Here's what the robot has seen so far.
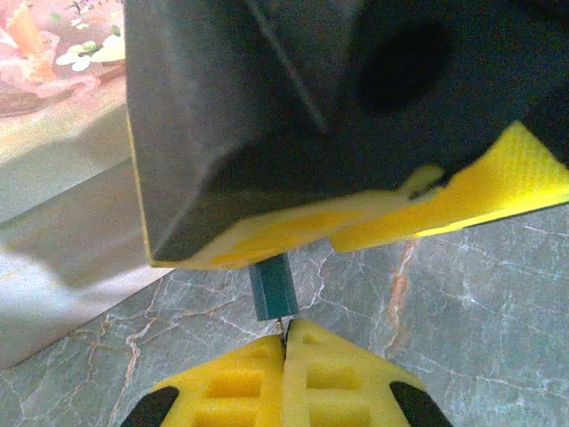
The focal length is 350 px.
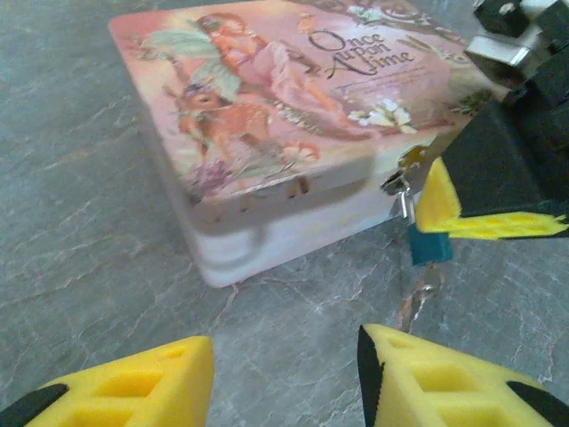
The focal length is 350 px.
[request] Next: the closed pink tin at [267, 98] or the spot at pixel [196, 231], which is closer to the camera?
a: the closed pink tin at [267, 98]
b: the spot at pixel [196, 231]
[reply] b: the spot at pixel [196, 231]
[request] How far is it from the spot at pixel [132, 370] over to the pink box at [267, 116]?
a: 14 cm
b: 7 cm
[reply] a: 14 cm
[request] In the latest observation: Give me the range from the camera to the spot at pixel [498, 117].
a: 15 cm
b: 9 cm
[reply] a: 15 cm
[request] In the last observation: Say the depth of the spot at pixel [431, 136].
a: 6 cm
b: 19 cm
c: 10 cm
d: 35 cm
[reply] b: 19 cm
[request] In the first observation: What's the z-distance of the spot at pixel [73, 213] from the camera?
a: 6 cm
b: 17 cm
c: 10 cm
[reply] c: 10 cm
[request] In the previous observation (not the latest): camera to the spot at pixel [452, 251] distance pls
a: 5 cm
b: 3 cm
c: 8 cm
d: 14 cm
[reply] d: 14 cm
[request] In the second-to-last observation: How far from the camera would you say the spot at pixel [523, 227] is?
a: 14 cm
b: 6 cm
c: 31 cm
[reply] a: 14 cm
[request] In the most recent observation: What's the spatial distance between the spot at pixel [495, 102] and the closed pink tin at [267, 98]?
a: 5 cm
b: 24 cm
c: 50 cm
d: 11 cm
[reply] d: 11 cm
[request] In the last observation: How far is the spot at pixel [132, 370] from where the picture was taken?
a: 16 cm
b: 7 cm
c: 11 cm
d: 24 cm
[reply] b: 7 cm
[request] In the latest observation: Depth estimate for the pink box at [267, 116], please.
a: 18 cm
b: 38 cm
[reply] a: 18 cm
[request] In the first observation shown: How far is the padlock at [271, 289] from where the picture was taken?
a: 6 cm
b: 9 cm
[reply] b: 9 cm
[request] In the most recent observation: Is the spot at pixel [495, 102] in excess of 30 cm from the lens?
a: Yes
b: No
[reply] b: No
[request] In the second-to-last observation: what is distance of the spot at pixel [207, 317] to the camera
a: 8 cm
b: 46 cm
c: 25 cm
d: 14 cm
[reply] d: 14 cm
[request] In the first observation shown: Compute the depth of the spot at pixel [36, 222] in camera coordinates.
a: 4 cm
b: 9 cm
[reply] b: 9 cm
